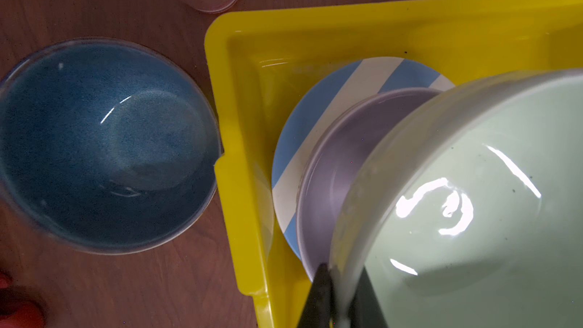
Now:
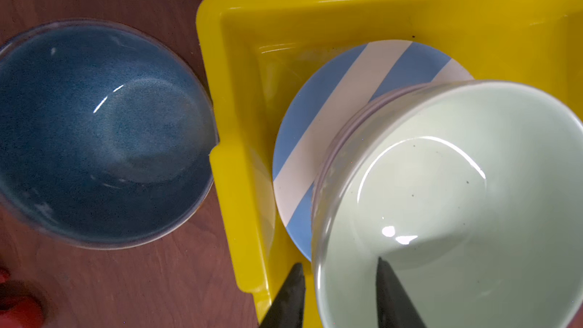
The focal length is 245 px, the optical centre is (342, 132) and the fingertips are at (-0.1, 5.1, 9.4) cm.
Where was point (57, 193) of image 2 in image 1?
[65, 200]
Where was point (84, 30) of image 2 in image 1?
[97, 47]
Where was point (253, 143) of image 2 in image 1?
[255, 153]
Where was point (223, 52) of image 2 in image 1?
[228, 71]
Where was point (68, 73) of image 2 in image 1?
[78, 86]
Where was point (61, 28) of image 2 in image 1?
[76, 45]
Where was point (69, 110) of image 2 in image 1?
[77, 120]
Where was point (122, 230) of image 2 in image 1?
[126, 237]
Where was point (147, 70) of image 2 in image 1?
[152, 83]
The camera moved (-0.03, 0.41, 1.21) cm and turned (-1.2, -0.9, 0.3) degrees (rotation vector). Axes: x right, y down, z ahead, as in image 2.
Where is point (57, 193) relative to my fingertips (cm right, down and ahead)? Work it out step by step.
Match in image 1: (65, 200)
Lens distortion: small
With the camera's turn undone = (65, 200) rotated by (1.2, 0.9, -0.3) degrees = (75, 195)
Shift in x = 75 − 57 = 18 px
Pixels from centre = 75 − 342 = -267 px
Depth = (focal length × move right − pixels from centre × move ahead) ÷ shift = (245 × (-0.03) − (-267) × 1.21) ÷ 18 = (-7.35 − (-323.07)) ÷ 18 = 315.72 ÷ 18 = 17.5 cm
Right of the camera ≈ -20.5 cm
Down from the camera ≈ 4.0 cm
From the fingertips = (right, down, depth) − fingertips = (-20.5, 4.0, 17.5) − (-0.1, 5.1, 9.4) = (-20.4, -1.1, 8.1) cm
Between the fingers? no
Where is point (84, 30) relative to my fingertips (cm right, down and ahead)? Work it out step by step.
Match in image 1: (97, 47)
Lens distortion: small
With the camera's turn undone = (97, 47) rotated by (1.2, 0.9, -0.3) degrees = (102, 44)
Shift in x = 102 − 84 = 18 px
Pixels from centre = 102 − 342 = -240 px
Depth = (focal length × move right − pixels from centre × move ahead) ÷ shift = (245 × (-0.03) − (-240) × 1.21) ÷ 18 = (-7.35 − (-290.4)) ÷ 18 = 283.05 ÷ 18 = 15.7 cm
Right of the camera ≈ -16.6 cm
Down from the camera ≈ -6.2 cm
From the fingertips = (right, down, depth) − fingertips = (-16.6, -6.2, 15.7) − (-0.1, 5.1, 9.4) = (-16.5, -11.3, 6.3) cm
Between the fingers? no
